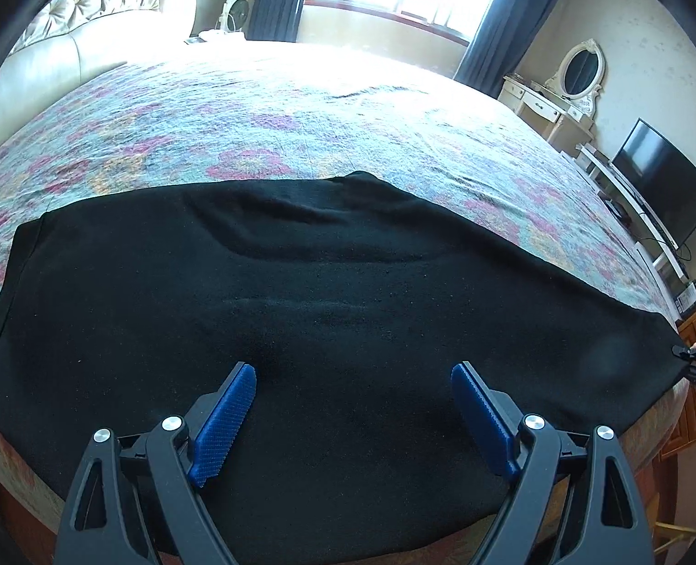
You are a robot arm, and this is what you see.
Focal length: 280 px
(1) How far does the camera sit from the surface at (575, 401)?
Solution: 14.7 cm
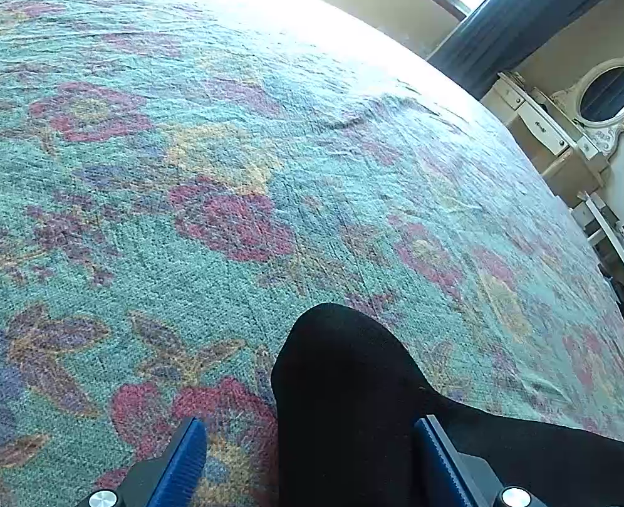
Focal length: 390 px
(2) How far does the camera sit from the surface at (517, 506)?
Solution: 6.2 cm
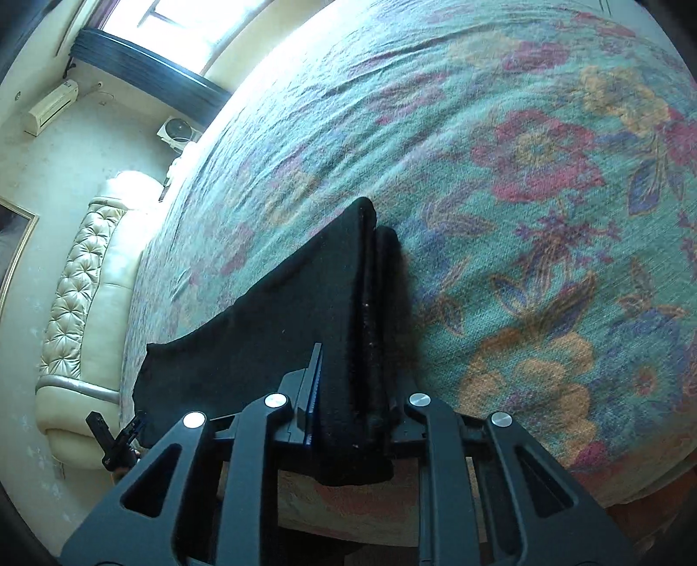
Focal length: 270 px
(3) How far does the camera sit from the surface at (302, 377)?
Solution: 9.7 cm
